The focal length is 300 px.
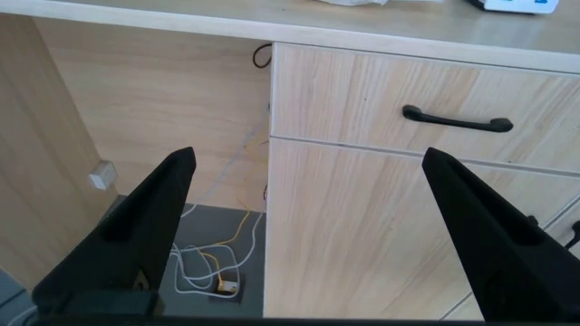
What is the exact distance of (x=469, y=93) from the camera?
340mm

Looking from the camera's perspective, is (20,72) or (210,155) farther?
(210,155)

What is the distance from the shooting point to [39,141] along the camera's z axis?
939 millimetres

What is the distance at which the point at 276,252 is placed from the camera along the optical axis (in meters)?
0.621

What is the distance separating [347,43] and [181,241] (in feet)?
3.661

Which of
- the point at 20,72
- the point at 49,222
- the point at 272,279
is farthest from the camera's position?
the point at 49,222

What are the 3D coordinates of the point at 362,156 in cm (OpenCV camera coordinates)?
(9.6, -1.7, 41.7)

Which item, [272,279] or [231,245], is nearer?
[272,279]

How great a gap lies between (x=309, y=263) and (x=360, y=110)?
0.383m

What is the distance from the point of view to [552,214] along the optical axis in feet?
1.510

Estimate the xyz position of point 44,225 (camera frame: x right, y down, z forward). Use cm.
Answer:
(-81.3, 18.9, 100.8)

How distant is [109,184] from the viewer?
123.2 cm

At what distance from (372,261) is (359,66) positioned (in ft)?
1.352

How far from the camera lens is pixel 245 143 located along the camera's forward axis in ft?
3.584

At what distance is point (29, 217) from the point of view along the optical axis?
949 mm

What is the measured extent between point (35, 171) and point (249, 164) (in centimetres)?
66.9

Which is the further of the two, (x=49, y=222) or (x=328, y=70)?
(x=49, y=222)

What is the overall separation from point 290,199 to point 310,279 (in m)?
0.281

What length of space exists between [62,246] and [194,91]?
742 mm

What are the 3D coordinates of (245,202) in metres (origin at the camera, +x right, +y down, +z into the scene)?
(-0.198, 0.147, 1.317)

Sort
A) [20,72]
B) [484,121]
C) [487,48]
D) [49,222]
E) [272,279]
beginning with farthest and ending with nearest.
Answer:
[49,222]
[20,72]
[272,279]
[484,121]
[487,48]

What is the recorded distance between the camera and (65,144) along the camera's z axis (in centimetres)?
103.4

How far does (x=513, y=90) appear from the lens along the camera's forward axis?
333mm
